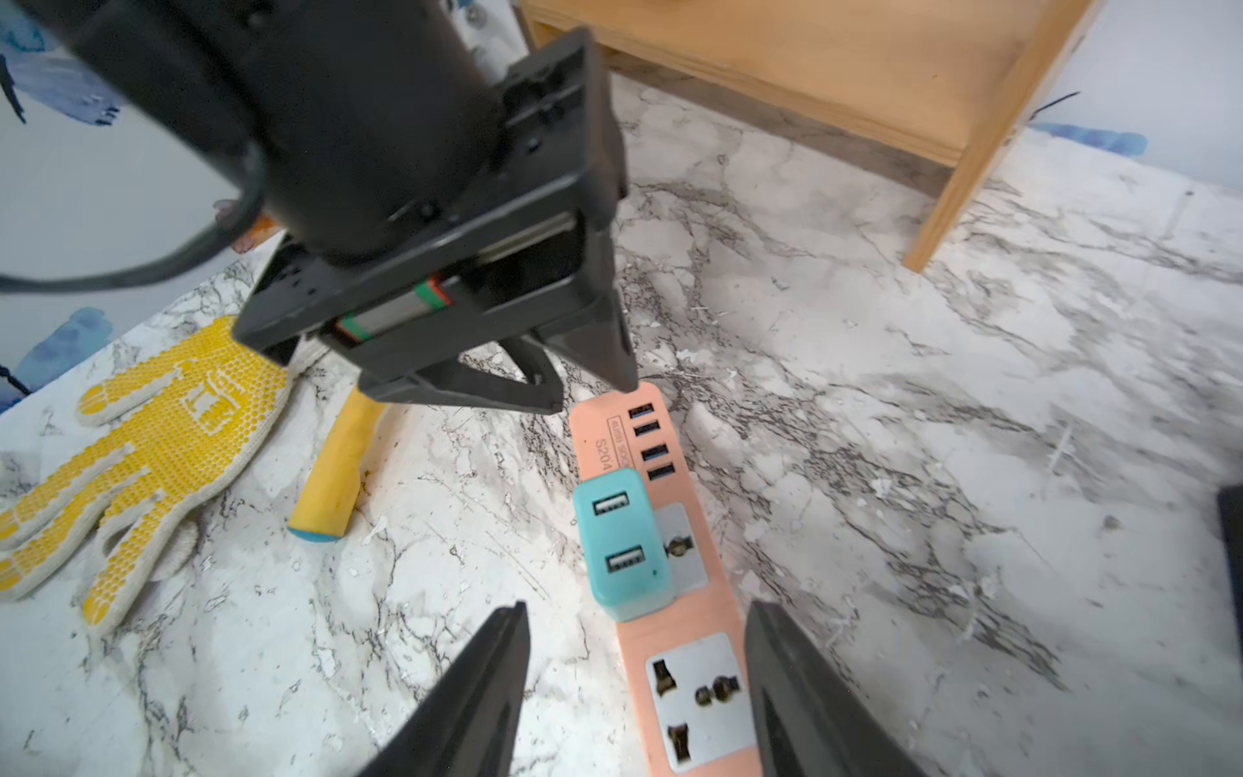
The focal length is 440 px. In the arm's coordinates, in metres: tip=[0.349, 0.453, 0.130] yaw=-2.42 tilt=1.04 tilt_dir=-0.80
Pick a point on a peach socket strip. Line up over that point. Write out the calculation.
Peach socket strip: pixel (693, 679)
Going straight down, the gripper lands at: (646, 656)
Error right in the image ≈ 0.017 m
Error up in the image ≈ -0.007 m
Image right, in the arm's axes = (cos(yaw), sin(yaw)) = (cos(-2.42), sin(-2.42)) = (-0.751, -0.661)
Image up, in the arm's axes = (-sin(yaw), cos(yaw)) = (0.661, -0.751)
Move = error right × image right + error up × image up = 0.017 × (-0.751, -0.661) + (-0.007) × (0.661, -0.751) = (-0.017, -0.006) m
Target = tip + move = (0.349, 0.453) + (-0.017, -0.006) = (0.332, 0.447) m
Length of the move = √((-0.017)² + (-0.006)²) = 0.018 m
Lined up already (within 0.02 m)? 0.018 < 0.02, so yes
